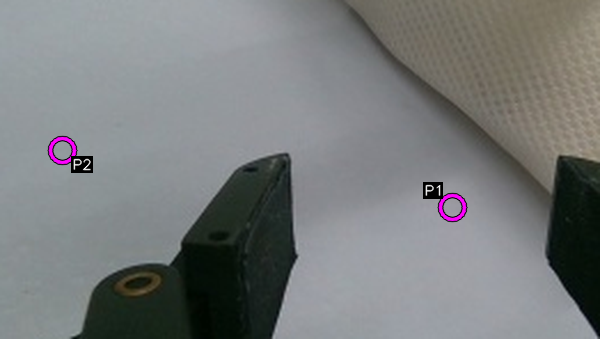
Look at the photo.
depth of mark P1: 21.6 centimetres
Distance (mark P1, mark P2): 15.9 centimetres
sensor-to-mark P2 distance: 20.3 centimetres
